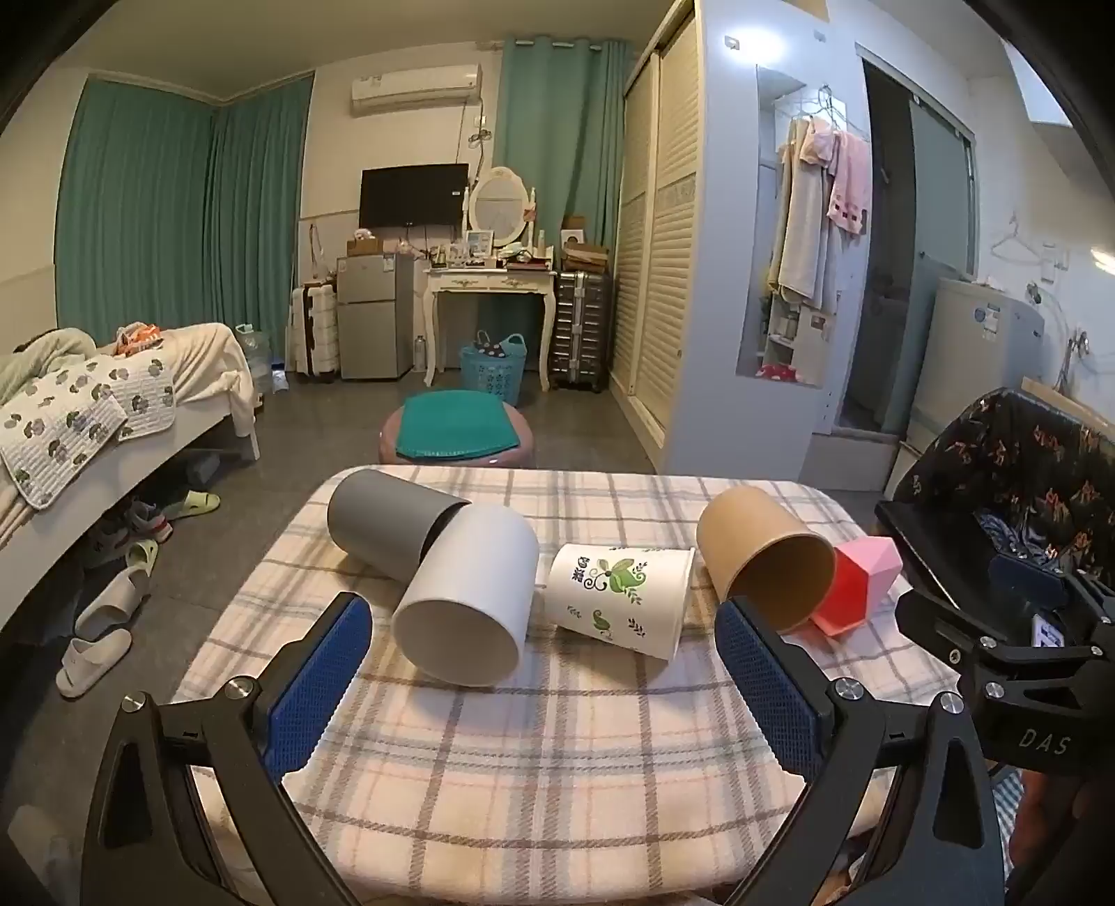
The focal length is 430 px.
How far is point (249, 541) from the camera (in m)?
1.07
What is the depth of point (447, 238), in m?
2.45
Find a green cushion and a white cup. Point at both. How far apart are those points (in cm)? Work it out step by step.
Green cushion: at (447, 423), depth ~ 69.0 cm
White cup: at (621, 596), depth ~ 22.5 cm
Gap in the image plane ~ 25.1 cm
Depth gap = 69.0 - 22.5 = 46.5 cm
Straight-line distance = sqrt(gap in the image plane**2 + depth gap**2) = sqrt(25.1**2 + 46.5**2) = 52.8 cm
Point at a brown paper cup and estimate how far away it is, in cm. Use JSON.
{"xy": [772, 573], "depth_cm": 29.4}
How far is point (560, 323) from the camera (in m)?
2.35
